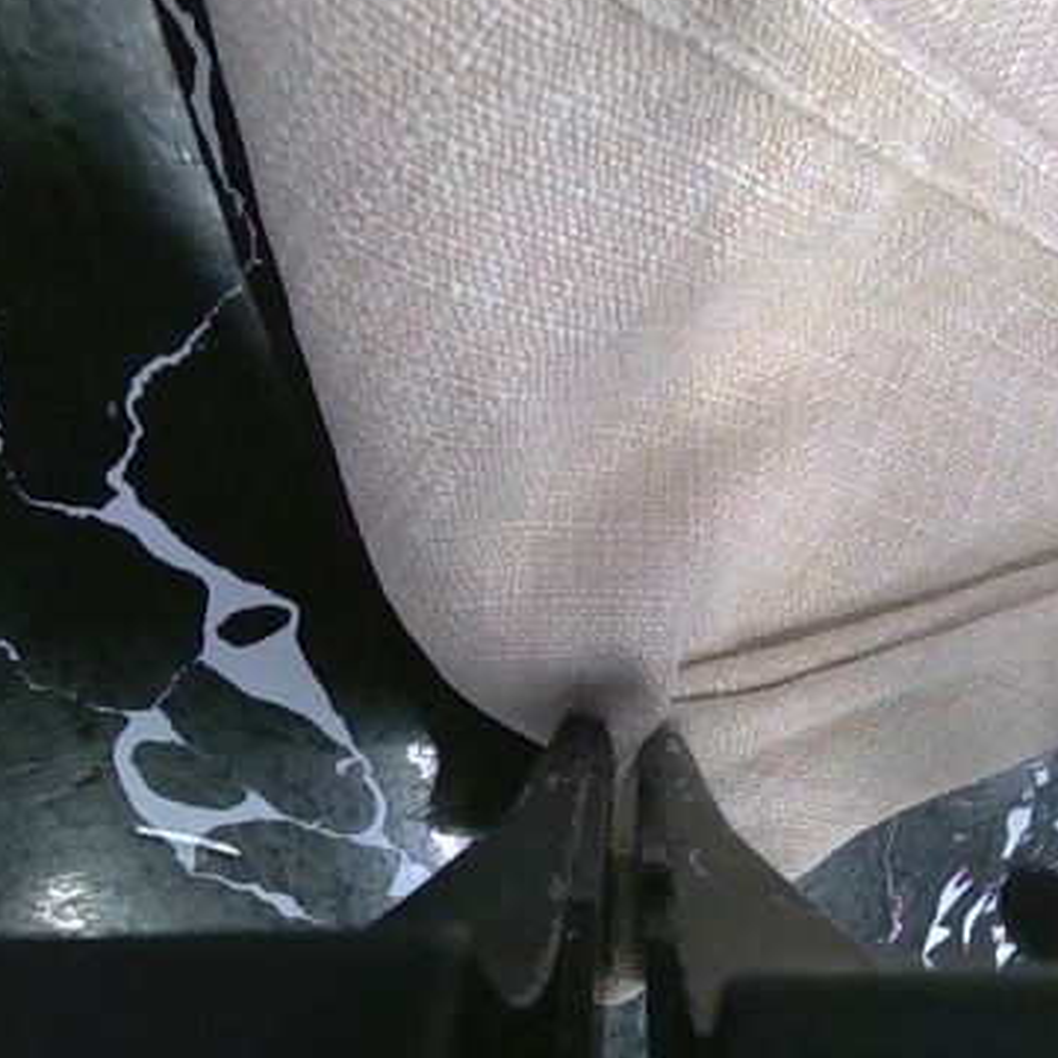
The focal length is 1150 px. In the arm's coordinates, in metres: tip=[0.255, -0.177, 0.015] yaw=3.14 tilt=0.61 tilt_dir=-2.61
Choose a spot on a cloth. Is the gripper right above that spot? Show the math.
Cloth: at (873, 322)
Spot straight below the gripper: (609, 724)
Gap right in the picture ≈ 0.037 m
Gap up in the picture ≈ 0.049 m
Picture right, in the arm's axes = (cos(yaw), sin(yaw)) = (cos(3.14), sin(3.14)) = (-1.000, 0.002)
Picture up, in the arm's axes = (-sin(yaw), cos(yaw)) = (-0.002, -1.000)
Move = gap right * picture right + gap up * picture up = 0.037 * (-1.000, 0.002) + 0.049 * (-0.002, -1.000) = (-0.037, -0.049) m
Target = tip + move = (0.255, -0.177) + (-0.037, -0.049) = (0.218, -0.226) m
Distance to move = sqrt((-0.037)^2 + (-0.049)^2) = 0.061 m
Lined up (within 0.02 m)? 0.061 >= 0.02, so no
